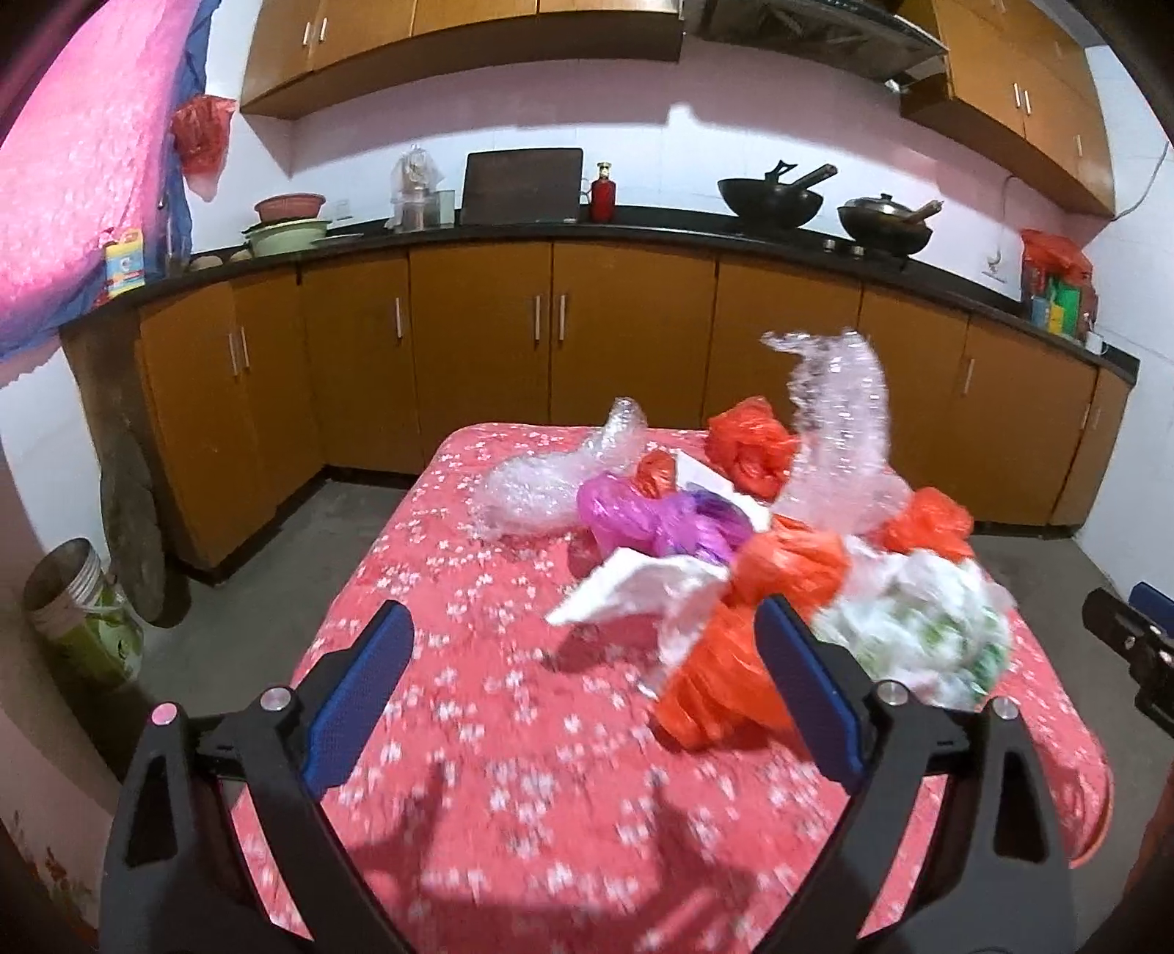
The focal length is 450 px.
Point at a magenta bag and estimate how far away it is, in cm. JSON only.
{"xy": [698, 525], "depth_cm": 28.5}
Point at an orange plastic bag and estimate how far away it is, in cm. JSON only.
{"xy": [654, 478], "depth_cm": 32.9}
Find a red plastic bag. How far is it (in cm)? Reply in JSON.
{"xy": [752, 448], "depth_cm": 40.9}
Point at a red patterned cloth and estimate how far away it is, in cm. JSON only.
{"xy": [511, 806], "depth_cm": 16.3}
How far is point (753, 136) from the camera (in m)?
1.166
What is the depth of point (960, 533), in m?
0.279
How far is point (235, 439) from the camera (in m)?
0.910
